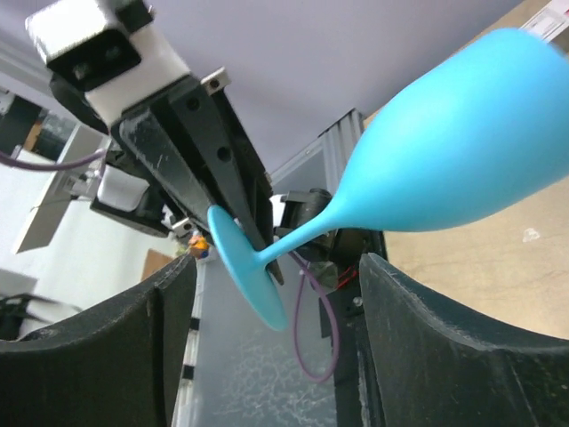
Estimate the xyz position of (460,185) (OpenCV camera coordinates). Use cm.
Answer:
(7.6, -1.2, 16.6)

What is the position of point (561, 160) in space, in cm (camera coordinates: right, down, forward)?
(11.8, -2.2, 16.4)

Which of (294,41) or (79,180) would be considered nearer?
(294,41)

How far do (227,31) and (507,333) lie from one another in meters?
0.638

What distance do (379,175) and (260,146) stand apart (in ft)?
2.200

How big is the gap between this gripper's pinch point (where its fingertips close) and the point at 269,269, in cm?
6.4

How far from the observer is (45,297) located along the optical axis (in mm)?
2289

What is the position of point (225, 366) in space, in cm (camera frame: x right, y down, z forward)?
(-11.5, 29.7, 74.0)

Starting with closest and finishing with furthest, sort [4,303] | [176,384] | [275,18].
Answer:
[176,384] < [275,18] < [4,303]

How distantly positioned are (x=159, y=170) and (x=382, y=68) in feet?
1.823

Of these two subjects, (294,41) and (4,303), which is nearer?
(294,41)

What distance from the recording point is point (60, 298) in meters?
2.331

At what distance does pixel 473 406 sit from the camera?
63 millimetres

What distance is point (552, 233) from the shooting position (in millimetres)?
400

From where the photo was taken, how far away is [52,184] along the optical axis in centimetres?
103.3

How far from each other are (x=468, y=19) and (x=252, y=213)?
552 millimetres

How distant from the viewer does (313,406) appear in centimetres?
54.4

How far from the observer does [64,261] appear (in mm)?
2434

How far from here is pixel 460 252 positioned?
47.2cm

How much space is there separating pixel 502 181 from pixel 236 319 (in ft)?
2.215

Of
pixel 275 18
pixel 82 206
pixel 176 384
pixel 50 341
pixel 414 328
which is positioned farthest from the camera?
pixel 82 206

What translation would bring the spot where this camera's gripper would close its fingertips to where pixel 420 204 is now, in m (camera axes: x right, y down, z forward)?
(0.064, -0.022, 0.026)

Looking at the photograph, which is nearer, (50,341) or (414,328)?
(50,341)

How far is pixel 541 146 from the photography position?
159 millimetres

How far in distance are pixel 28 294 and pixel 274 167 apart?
211.2cm

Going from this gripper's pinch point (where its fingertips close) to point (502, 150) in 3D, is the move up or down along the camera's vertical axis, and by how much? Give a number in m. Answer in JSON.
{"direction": "up", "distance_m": 0.043}

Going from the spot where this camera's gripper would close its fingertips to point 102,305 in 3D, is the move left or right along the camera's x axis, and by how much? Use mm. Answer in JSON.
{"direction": "left", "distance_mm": 41}
